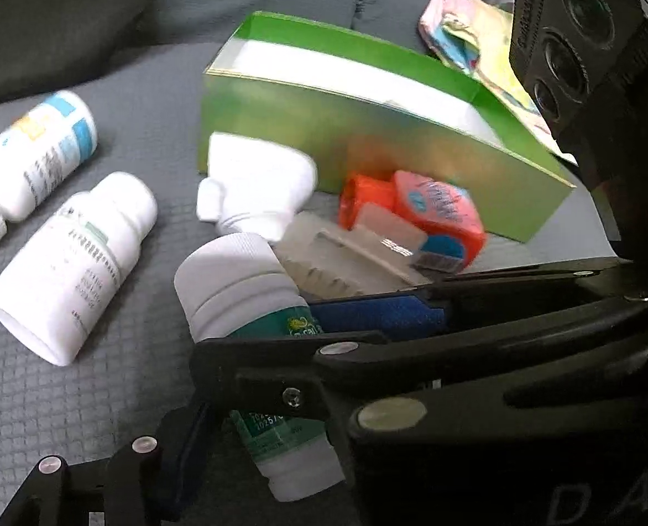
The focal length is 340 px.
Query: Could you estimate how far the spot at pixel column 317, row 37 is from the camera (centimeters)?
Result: Roughly 30 cm.
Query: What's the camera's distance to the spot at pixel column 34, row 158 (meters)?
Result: Roughly 0.13 m.
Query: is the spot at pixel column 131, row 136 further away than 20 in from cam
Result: No.
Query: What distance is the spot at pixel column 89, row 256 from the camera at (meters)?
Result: Roughly 0.11 m.
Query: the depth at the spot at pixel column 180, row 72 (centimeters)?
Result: Roughly 30 cm.
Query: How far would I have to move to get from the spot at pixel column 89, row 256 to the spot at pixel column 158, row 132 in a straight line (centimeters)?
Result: Roughly 15 cm.
